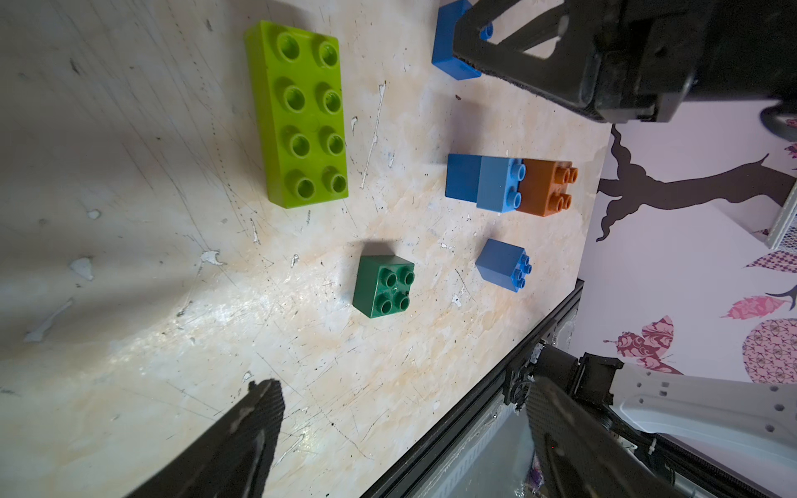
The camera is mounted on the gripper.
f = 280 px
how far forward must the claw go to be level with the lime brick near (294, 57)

Around 5.9 cm.

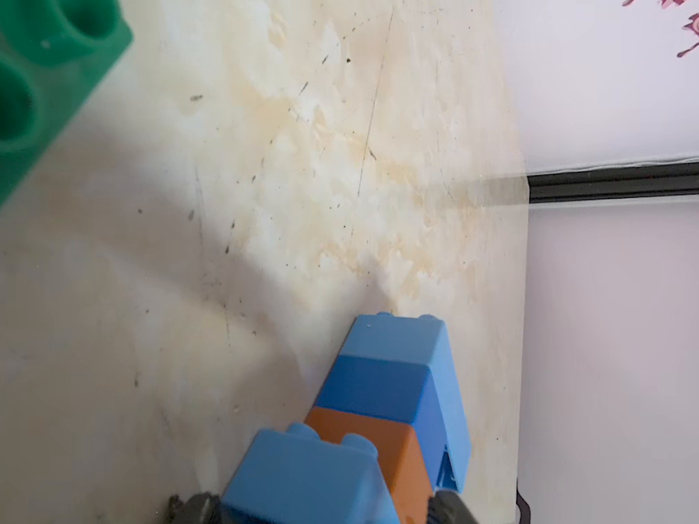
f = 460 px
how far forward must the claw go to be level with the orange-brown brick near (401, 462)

Around 1.9 cm.

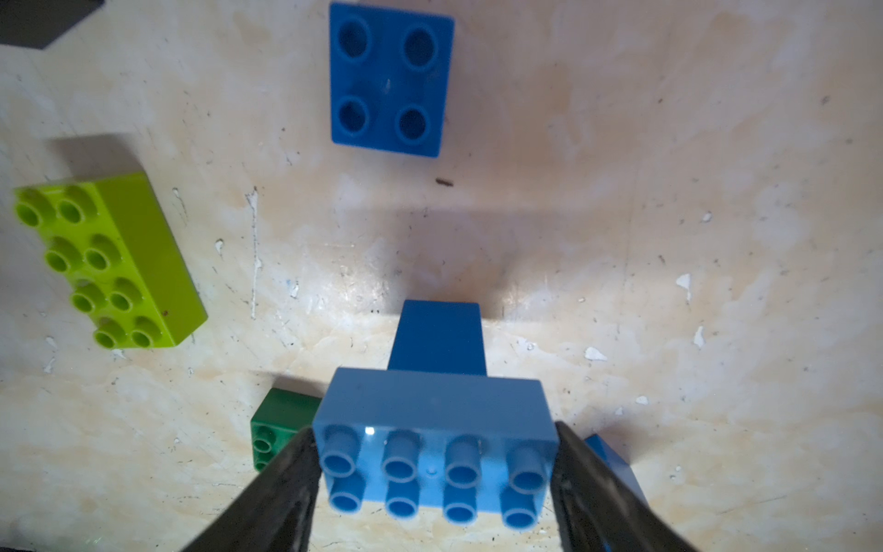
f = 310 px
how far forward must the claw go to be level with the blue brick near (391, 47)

Around 3.1 cm.

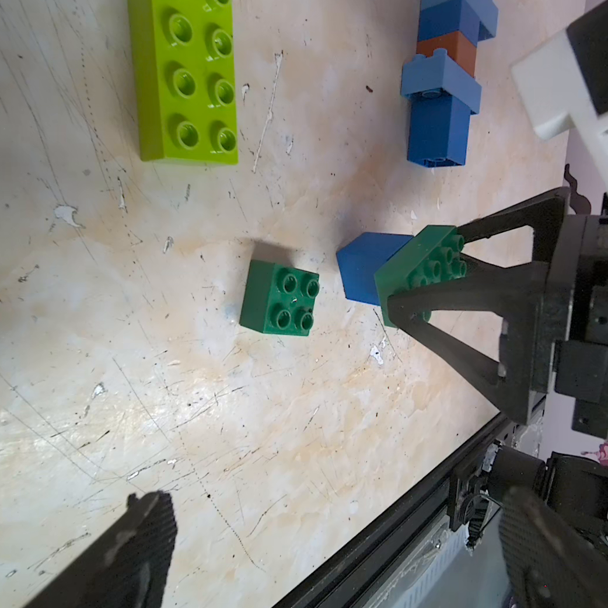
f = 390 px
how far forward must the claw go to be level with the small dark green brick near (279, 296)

Around 10.4 cm.

